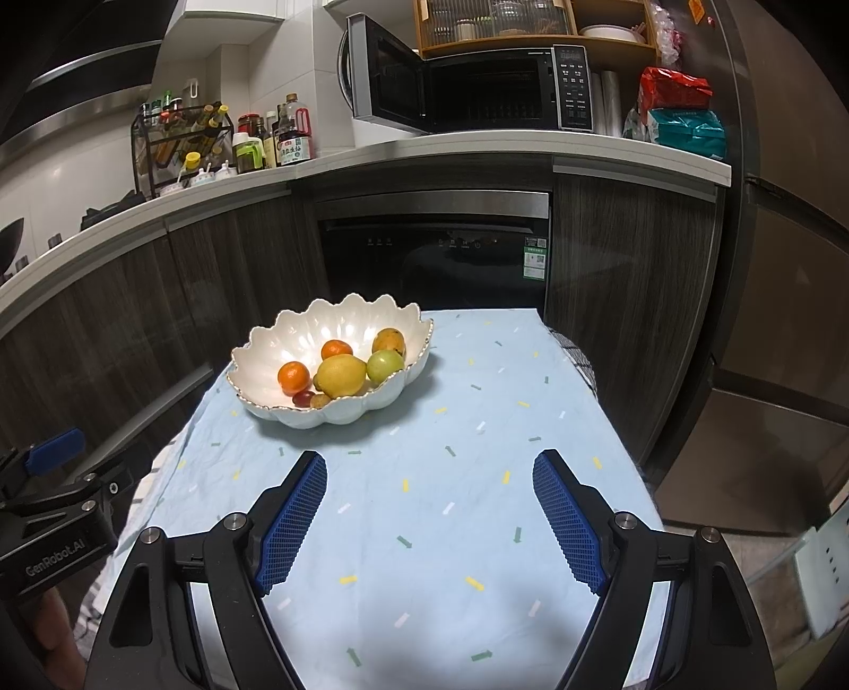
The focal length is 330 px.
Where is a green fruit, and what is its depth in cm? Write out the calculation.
Location: (384, 362)
Edge pixels: (367, 375), (398, 354)
Size in the image = sqrt((398 - 367)^2 + (375 - 354)^2) = 37 px
Real size ≈ 4.6 cm
Distance from the camera = focal length * real size / size in the image = 330 * 4.6 / 37 = 41.0 cm
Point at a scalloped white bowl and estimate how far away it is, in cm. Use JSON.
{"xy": [296, 336], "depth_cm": 49.2}
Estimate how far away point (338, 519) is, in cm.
26.4
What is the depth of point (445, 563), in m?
0.223
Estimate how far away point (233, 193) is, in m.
0.565
